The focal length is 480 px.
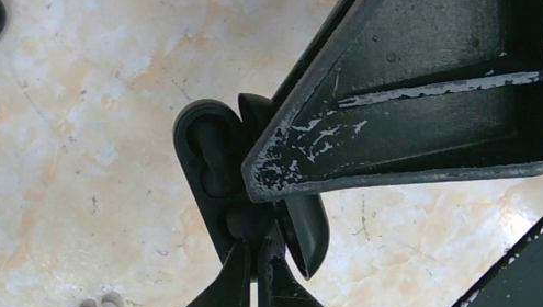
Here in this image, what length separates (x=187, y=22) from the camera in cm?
27.9

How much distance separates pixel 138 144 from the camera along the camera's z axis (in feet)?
0.930

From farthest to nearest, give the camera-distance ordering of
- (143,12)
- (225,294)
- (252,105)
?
(143,12) → (252,105) → (225,294)

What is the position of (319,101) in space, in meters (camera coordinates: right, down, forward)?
(0.012, -0.013, 0.127)

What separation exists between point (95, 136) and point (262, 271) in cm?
19.7

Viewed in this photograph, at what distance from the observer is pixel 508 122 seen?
12.4 centimetres

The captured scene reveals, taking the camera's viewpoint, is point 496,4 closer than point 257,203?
Yes

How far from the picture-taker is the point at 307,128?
0.129m

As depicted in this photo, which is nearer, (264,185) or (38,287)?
(264,185)

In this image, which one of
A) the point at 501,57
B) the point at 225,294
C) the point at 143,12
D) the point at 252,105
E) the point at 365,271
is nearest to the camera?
the point at 225,294

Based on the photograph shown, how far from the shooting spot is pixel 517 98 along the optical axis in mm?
120

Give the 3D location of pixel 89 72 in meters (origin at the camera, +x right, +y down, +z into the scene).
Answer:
(-0.105, -0.046, 0.273)

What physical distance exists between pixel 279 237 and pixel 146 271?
0.561 feet

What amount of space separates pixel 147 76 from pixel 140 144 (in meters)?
0.040

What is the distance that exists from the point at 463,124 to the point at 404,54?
2.5 cm

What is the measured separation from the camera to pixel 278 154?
133mm

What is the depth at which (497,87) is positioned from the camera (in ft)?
0.397

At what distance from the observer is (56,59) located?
270 millimetres

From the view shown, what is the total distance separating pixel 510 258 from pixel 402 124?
10.28 inches

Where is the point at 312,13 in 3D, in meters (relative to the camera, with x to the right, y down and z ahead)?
(0.024, -0.082, 0.289)

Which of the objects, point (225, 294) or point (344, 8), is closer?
point (225, 294)

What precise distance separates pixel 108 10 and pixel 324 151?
0.633 ft

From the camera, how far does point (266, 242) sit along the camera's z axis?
0.468 feet
